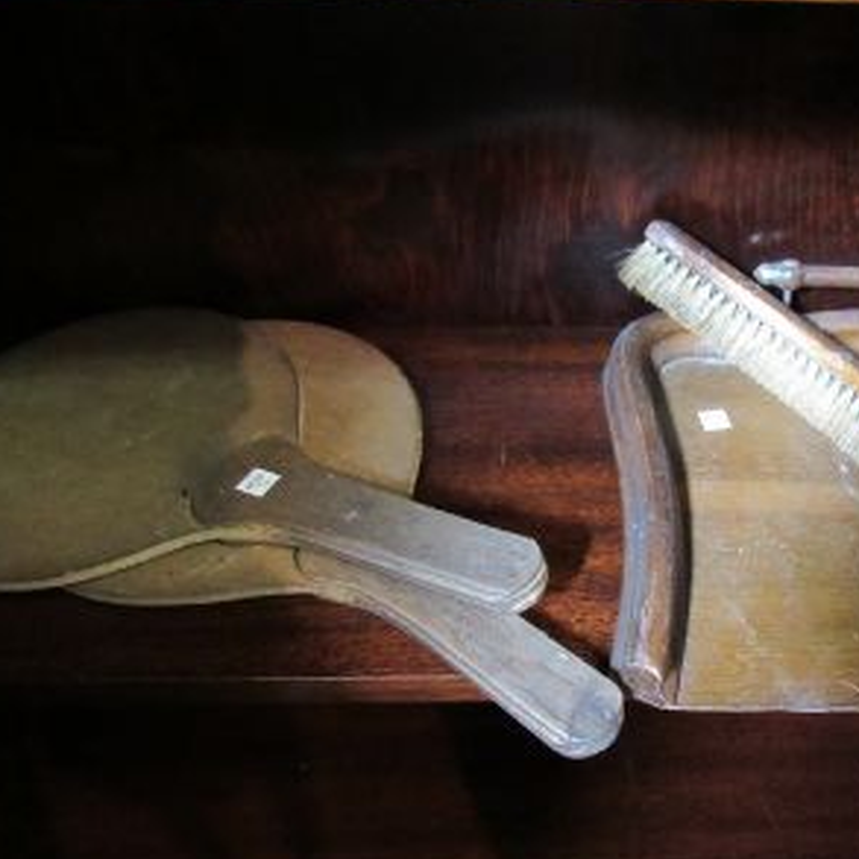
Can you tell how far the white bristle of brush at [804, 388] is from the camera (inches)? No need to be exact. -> 21 in, roughly.
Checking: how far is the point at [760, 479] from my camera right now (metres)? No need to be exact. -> That's 0.50 m.
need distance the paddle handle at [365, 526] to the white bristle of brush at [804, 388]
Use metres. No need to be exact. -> Looks like 0.21 m.
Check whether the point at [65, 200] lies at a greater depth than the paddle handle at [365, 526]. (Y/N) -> Y
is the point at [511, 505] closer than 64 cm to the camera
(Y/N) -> Y
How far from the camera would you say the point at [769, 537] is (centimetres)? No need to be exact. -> 48 cm from the camera.
